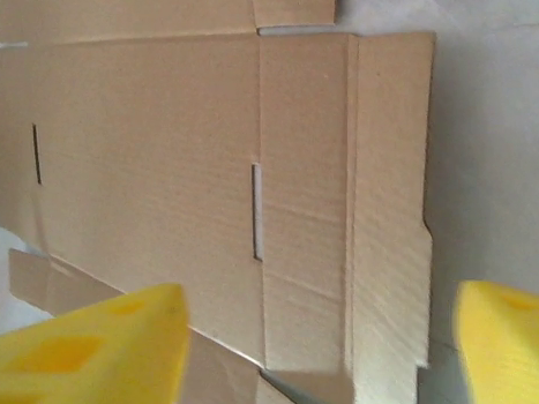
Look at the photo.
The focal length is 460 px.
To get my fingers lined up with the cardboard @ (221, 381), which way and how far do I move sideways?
That's 0.046 m to the left.
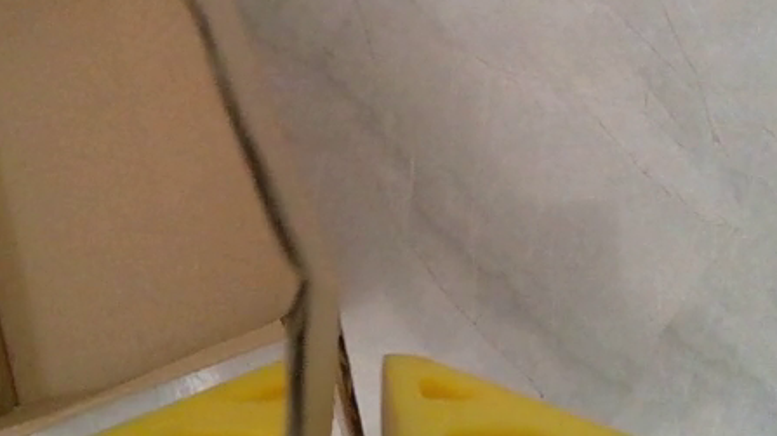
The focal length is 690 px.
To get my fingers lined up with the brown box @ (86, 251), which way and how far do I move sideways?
That's 0.105 m to the left.
